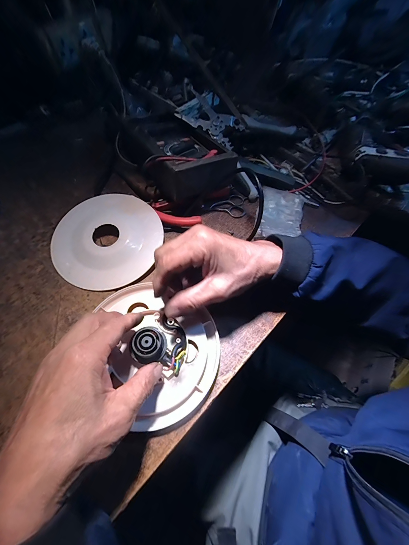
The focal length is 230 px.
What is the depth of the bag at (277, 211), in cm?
37.0
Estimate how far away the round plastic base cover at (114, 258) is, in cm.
32.7
